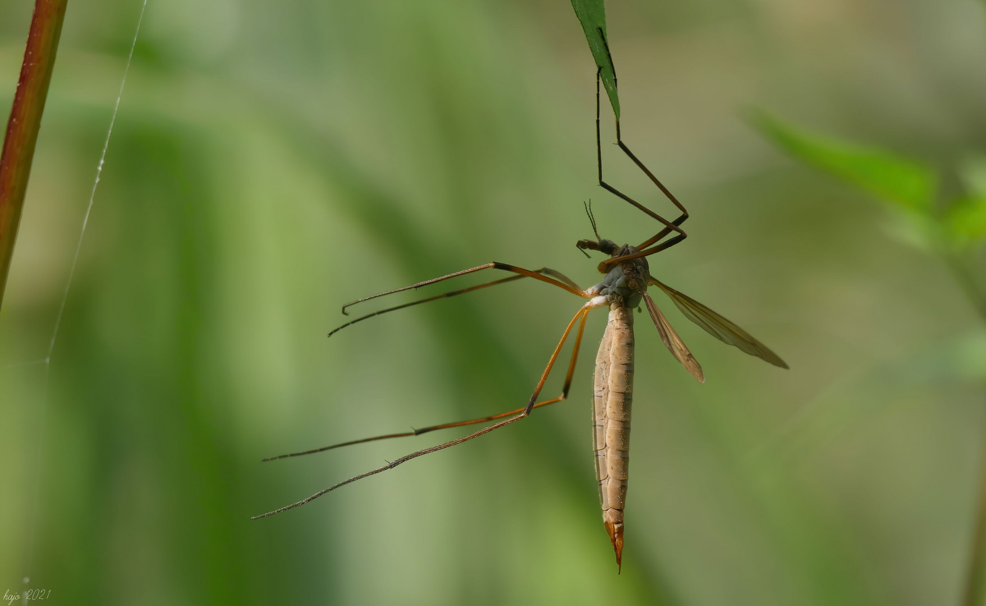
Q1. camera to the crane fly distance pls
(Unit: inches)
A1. 2.6 inches

